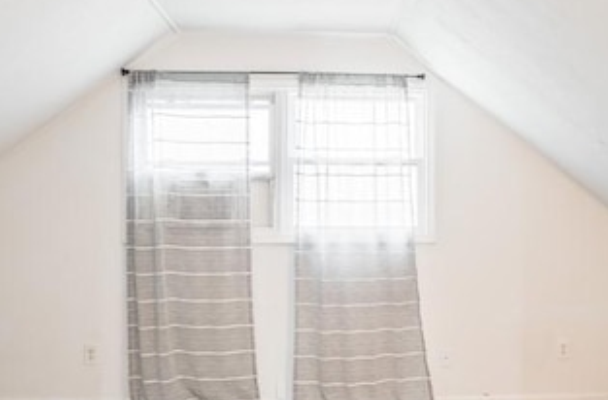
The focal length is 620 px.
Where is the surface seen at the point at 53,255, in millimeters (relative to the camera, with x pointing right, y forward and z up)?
(-1545, 3955, -346)

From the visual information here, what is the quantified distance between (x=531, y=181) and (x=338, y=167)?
1.25 metres

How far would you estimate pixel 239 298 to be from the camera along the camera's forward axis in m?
3.83

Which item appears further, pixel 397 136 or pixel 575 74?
pixel 397 136

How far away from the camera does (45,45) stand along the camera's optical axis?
9.71 feet

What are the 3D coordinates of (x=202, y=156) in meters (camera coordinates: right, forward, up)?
(-0.61, 3.85, 0.27)

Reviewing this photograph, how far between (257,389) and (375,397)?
0.73 meters

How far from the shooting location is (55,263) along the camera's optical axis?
3954 mm

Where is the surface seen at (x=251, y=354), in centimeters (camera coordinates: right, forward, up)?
(-31, 382, -95)

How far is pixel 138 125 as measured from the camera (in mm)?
3893

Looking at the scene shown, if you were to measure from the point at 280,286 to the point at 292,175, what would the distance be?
0.70 metres

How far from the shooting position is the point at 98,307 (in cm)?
394

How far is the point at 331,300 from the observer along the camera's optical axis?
380 cm

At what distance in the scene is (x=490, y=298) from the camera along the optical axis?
391 cm

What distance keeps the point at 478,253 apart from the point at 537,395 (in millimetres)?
984

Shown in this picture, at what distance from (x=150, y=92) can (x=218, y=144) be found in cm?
53

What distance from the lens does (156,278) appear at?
151 inches

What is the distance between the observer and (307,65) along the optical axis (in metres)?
3.93

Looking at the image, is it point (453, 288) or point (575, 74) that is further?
point (453, 288)

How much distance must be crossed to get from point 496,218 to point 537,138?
58 centimetres

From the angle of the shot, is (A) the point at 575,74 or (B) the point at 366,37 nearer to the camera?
(A) the point at 575,74
